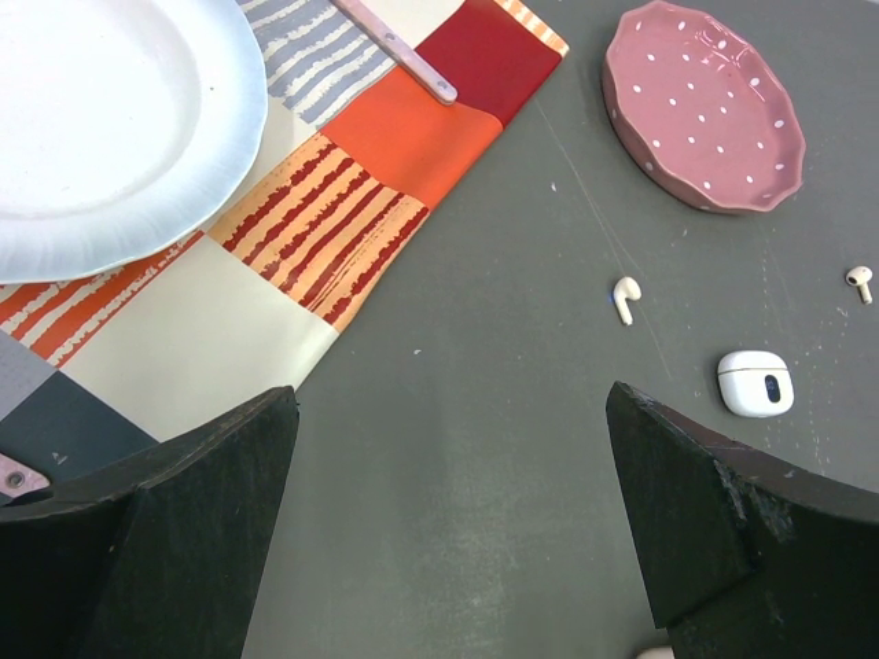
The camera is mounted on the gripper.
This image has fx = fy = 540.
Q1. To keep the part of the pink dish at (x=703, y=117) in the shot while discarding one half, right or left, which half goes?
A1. Left

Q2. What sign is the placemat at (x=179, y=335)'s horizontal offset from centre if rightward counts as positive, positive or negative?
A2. Negative

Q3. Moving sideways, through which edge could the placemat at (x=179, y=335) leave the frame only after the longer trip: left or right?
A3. Right

